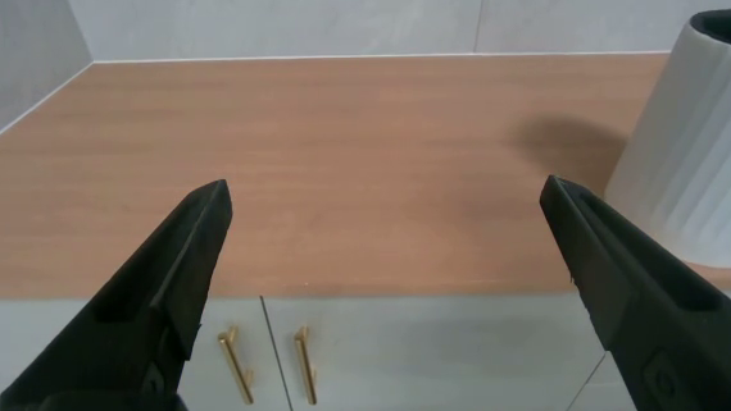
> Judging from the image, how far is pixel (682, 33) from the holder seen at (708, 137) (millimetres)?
94 mm
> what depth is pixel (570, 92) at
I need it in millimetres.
736 mm
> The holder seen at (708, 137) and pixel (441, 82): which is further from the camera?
pixel (441, 82)
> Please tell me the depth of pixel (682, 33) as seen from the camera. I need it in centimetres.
36.3 cm
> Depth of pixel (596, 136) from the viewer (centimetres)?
61.1 cm
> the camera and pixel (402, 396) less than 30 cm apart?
no
